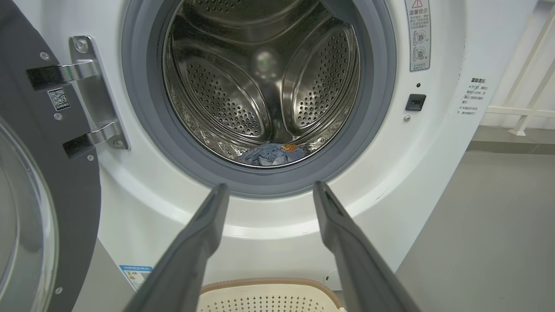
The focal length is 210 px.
<question>The spot at <318, 174> from the spot at <447, 101>, distance, in cm? Format: JSON</question>
<answer>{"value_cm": 19.3}</answer>
<question>How far are the spot at <100, 97> and the spot at <200, 40> from each other, in cm? Format: JSON</question>
<answer>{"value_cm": 30.1}</answer>
<question>which of the spot at <57, 156> and the spot at <200, 40> does the camera see from farther away
Format: JSON</question>
<answer>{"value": "spot at <200, 40>"}</answer>
<question>I need the actual distance from the spot at <93, 83> to the spot at <57, 156>, not the on-screen one. [cm] Format: JSON</question>
<answer>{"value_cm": 8.8}</answer>
<question>closest to cam between the spot at <318, 174> and the spot at <100, 97>? Format: JSON</question>
<answer>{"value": "spot at <100, 97>"}</answer>
<question>which one closer to camera, the spot at <93, 83> or the spot at <252, 54>? Format: JSON</question>
<answer>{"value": "spot at <93, 83>"}</answer>
<question>Tell me how far into the scene the spot at <447, 101> sits, measured from the camera. [cm] Format: JSON</question>
<answer>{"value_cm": 26.2}</answer>
